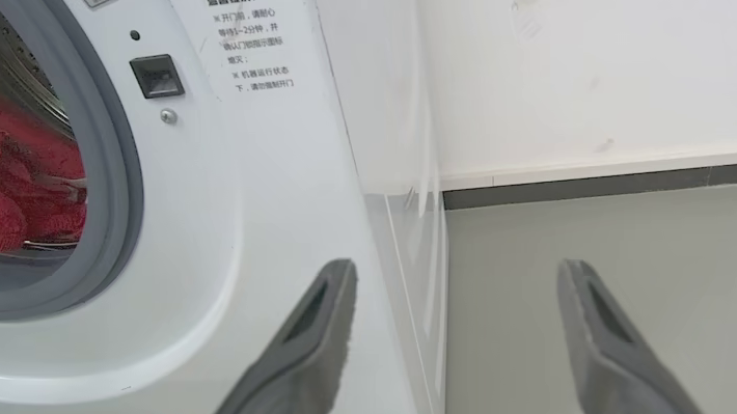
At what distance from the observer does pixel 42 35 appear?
0.977 feet

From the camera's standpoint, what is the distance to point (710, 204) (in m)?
0.837

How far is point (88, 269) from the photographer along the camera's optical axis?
392mm

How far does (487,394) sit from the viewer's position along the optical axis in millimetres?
633

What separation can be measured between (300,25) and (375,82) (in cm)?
13.1

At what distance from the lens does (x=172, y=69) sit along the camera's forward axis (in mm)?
299

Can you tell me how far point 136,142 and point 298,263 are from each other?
119mm

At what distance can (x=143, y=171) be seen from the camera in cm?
34.3

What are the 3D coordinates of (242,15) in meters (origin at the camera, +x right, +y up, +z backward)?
(-0.058, 0.090, -0.258)

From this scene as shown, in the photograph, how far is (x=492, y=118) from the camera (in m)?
0.894

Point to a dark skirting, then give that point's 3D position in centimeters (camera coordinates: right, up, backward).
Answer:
(617, 182), at (46.2, 5.0, -90.3)

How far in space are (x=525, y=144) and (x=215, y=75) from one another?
72.9cm

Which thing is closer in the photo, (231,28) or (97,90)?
(231,28)

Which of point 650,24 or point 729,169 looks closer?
point 650,24

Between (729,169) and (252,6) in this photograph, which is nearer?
(252,6)

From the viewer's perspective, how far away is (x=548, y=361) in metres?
0.651

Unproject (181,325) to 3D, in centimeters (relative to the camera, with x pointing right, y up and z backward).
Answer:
(-14.3, -9.2, -41.3)

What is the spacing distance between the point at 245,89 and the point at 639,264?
0.707m
